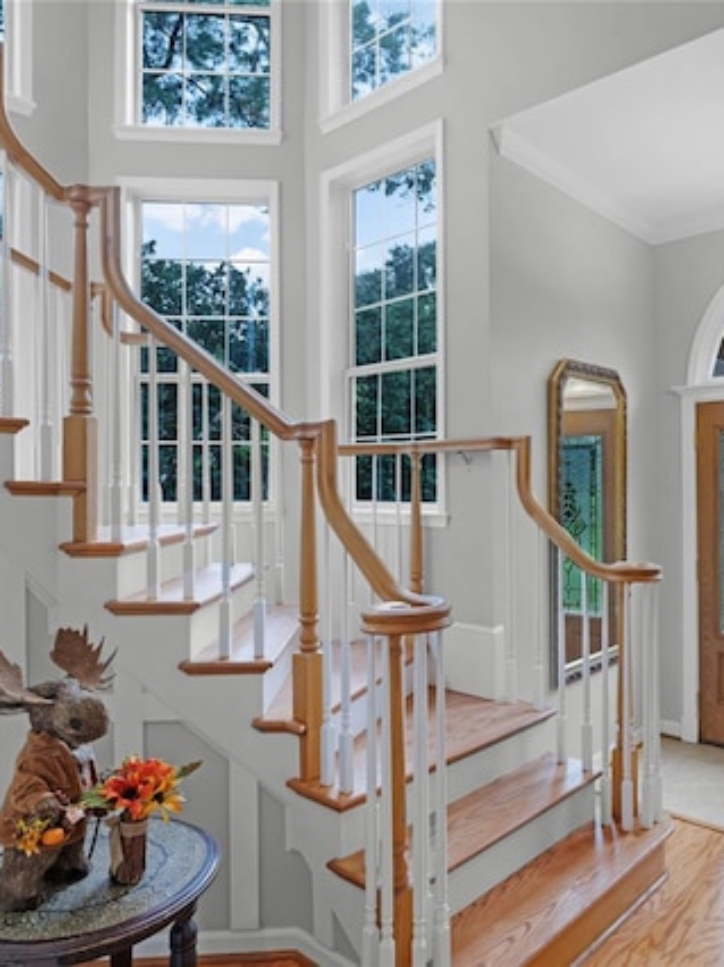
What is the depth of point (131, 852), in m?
1.635
